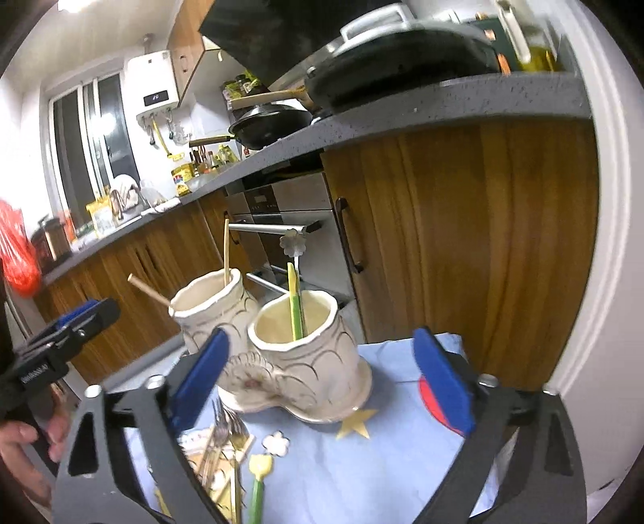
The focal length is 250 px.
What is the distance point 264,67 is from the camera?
3.121 ft

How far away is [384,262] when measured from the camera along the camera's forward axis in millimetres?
432

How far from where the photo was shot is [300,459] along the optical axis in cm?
18.3

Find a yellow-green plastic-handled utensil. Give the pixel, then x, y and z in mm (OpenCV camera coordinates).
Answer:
(294, 306), at (-23, 39, 226)

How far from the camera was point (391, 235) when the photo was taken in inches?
15.36

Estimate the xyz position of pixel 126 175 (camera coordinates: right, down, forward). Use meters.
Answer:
(-1.267, -0.581, 1.188)

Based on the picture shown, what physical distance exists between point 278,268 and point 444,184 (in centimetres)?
60.9

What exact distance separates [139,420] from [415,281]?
0.410 meters

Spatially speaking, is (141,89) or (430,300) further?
(141,89)

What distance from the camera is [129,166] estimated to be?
4.503 ft

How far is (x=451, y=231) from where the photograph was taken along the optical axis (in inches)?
11.93

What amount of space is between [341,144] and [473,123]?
219 mm

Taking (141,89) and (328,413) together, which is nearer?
(328,413)

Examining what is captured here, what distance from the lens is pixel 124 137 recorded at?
1295mm

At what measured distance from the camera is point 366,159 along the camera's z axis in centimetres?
35.4

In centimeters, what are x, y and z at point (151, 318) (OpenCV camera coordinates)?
(-94.8, 30.6, 114.2)

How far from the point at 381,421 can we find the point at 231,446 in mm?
165

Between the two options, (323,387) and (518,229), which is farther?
(518,229)

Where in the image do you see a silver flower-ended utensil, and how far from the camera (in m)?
[293, 243], 0.238 m
